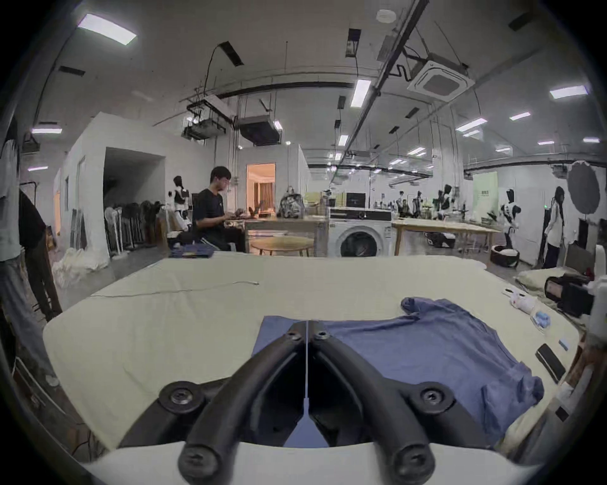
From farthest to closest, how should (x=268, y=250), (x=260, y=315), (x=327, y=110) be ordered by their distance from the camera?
1. (x=327, y=110)
2. (x=268, y=250)
3. (x=260, y=315)

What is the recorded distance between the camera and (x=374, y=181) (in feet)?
24.937

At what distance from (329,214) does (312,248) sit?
472mm

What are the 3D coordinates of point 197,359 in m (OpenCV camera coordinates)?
(-0.233, 0.257, 0.298)

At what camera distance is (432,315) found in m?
0.428

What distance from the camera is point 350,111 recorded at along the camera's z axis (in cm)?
622.6

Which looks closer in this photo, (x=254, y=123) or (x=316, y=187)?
(x=254, y=123)

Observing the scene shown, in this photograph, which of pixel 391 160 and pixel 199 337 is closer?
pixel 199 337

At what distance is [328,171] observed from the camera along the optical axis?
26.752 ft

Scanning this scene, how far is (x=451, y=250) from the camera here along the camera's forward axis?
10.888ft

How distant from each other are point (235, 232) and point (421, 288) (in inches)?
74.58

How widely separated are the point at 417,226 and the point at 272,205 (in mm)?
5810

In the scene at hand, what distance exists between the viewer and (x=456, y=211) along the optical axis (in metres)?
3.307

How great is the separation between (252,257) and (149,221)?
14.098 ft

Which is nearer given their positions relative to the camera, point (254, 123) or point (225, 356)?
point (225, 356)

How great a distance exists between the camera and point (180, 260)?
869 mm

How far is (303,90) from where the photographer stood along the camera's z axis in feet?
15.965

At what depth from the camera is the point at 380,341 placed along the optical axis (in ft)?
1.248

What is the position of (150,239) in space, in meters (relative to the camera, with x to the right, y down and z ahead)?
(-3.890, -0.098, 3.520)

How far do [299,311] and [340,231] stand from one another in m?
1.136

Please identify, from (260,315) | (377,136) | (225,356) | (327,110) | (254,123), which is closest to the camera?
(225,356)

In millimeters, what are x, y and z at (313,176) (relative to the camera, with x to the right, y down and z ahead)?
(490, -3237, 8338)

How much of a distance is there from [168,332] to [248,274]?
17.52 inches
